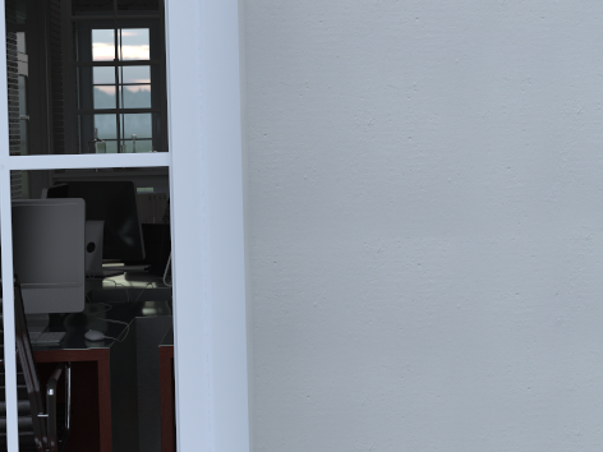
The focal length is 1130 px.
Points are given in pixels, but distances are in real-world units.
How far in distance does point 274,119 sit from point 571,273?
0.60m

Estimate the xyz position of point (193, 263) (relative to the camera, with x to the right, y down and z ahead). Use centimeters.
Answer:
(-18, 6, 187)

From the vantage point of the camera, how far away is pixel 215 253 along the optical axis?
186 cm

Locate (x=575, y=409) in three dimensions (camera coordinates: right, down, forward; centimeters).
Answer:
(49, 33, 202)

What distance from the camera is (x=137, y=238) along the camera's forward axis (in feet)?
19.1

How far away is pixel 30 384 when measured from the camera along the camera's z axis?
145 inches

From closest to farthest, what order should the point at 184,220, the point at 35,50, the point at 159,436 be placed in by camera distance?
the point at 184,220, the point at 159,436, the point at 35,50

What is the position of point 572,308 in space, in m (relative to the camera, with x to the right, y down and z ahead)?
(0.48, 0.15, 2.01)

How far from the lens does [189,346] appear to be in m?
1.88

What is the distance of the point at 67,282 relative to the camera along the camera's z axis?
13.8ft

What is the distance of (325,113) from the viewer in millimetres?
1974

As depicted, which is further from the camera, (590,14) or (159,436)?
(159,436)

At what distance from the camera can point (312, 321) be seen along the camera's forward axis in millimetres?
2005

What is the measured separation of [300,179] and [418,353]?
0.37m

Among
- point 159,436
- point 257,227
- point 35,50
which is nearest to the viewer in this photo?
point 257,227

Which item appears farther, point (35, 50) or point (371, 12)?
point (35, 50)

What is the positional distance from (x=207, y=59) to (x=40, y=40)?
19.1 ft

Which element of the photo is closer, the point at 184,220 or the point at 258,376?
the point at 184,220

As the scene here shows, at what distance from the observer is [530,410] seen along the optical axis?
2.02m

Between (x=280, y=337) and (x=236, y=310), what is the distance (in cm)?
17

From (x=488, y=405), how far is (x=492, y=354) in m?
0.09

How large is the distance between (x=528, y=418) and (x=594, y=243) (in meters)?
0.33

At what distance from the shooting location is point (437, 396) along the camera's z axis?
79.4 inches
